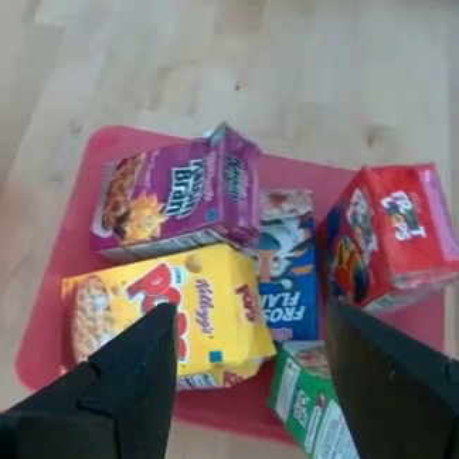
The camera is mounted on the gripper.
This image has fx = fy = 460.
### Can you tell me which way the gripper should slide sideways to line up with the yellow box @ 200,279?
left

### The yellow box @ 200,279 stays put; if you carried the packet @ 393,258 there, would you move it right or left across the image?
left

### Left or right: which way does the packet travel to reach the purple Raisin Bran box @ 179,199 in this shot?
left

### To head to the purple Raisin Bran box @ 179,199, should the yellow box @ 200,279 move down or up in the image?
up

